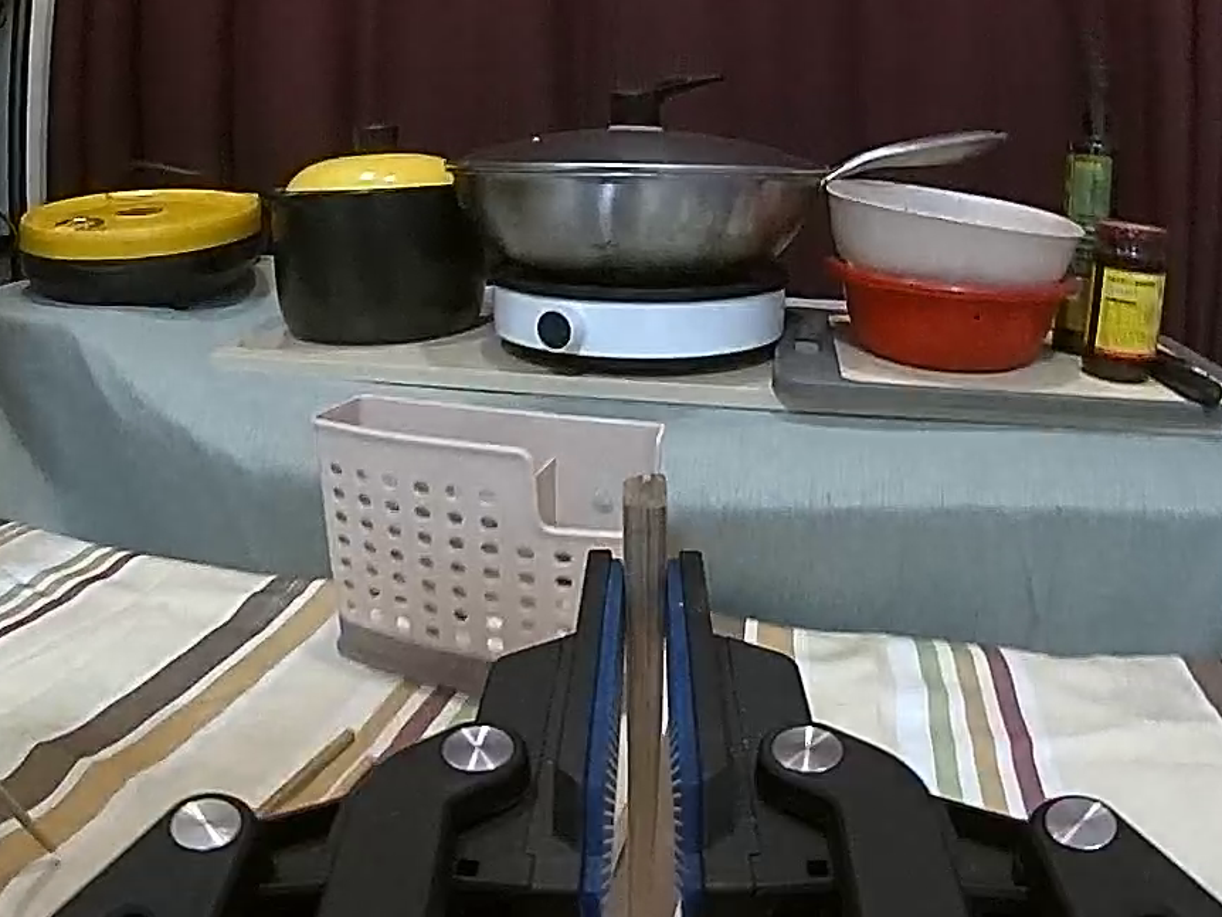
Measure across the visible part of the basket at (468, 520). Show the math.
Real size ~ 15.7 cm
Opposite edges: (463, 689), (490, 409)
Size in pixels = sqrt((490 - 463)**2 + (689 - 409)**2) = 281 px
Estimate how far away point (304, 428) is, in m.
0.655
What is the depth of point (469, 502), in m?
0.423
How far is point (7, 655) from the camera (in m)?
0.409
